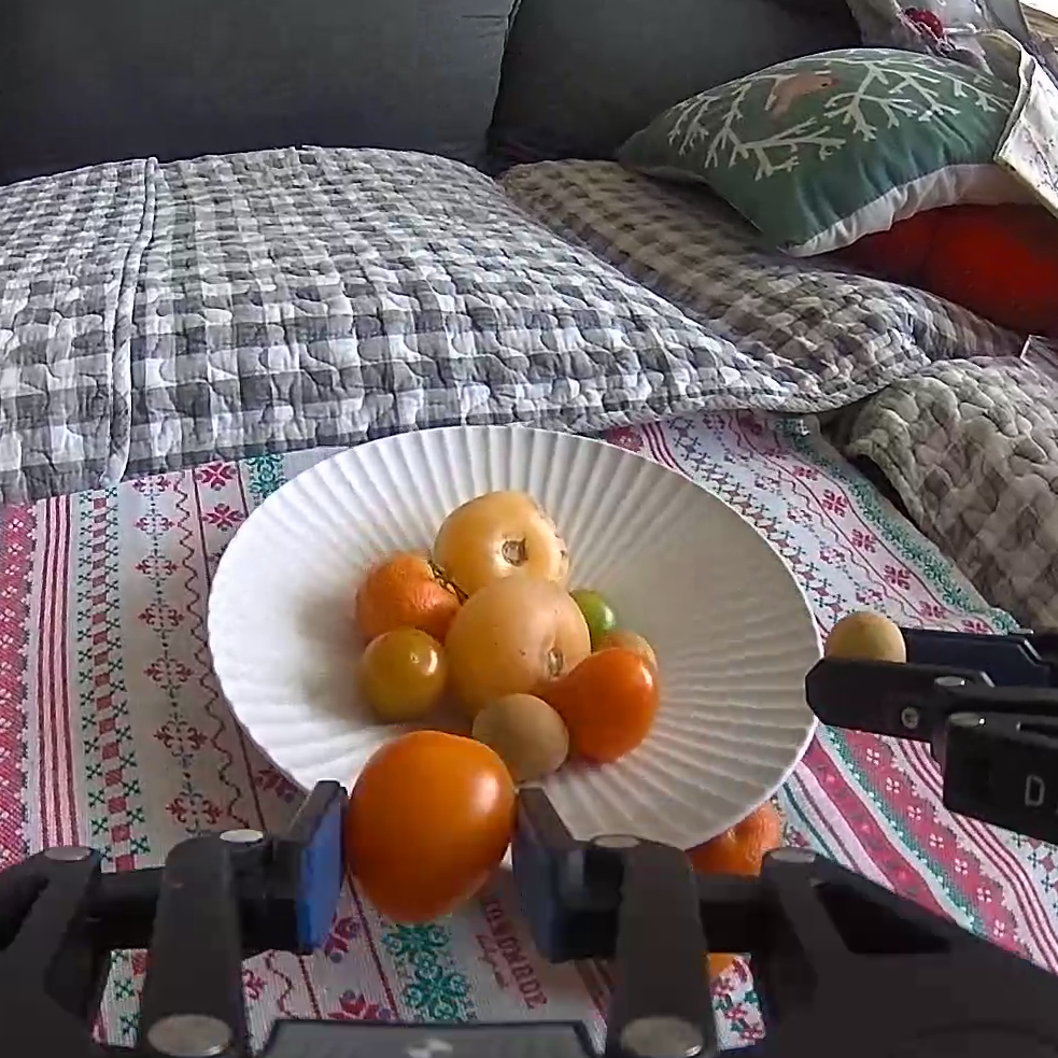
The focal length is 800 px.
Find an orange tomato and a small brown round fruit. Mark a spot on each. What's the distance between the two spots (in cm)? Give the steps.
Orange tomato: pixel (431, 803), depth ≈ 14.0 cm
Small brown round fruit: pixel (520, 725), depth ≈ 23.3 cm
Offset in the image plane ≈ 2.7 cm
Depth offset = 23.3 - 14.0 = 9.3 cm
Distance = √(offset in the image plane² + depth offset²) = √(2.7² + 9.3²) = 9.7 cm
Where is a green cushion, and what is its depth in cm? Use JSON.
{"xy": [831, 147], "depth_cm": 46.2}
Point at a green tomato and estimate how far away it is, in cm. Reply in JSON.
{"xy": [604, 623], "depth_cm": 28.6}
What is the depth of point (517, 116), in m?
0.77
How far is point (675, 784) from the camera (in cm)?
23.2
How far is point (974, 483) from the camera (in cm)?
37.1
